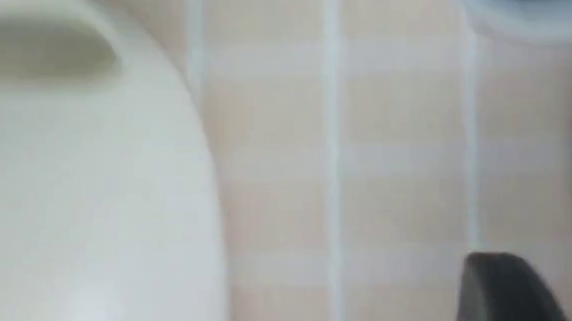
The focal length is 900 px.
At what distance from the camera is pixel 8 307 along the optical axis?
9.21 inches

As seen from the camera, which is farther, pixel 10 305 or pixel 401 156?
pixel 401 156

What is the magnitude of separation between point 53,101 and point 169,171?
4.0 centimetres

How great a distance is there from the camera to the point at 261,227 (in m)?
0.31

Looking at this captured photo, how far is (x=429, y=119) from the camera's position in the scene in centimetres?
30.8

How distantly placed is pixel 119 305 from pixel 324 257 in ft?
0.28

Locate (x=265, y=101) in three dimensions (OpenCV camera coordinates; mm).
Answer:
(-7, -20, 309)

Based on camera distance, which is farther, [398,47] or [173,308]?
[398,47]

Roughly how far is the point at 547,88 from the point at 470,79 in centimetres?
2.6

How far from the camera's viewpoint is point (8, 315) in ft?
0.77

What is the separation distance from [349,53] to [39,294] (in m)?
0.13

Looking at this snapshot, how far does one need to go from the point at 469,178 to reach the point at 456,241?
0.85 inches

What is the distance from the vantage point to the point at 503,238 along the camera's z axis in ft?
1.01

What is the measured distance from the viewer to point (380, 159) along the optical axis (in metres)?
0.31

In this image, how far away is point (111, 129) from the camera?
26.4cm

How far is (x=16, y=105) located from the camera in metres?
0.26

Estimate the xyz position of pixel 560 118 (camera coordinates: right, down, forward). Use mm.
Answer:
(92, -14, 307)

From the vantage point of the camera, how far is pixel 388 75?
1.009 ft

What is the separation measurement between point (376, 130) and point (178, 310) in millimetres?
93

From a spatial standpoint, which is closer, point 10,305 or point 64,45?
point 10,305

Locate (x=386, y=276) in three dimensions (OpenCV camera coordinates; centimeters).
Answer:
(3.4, 3.9, 31.1)
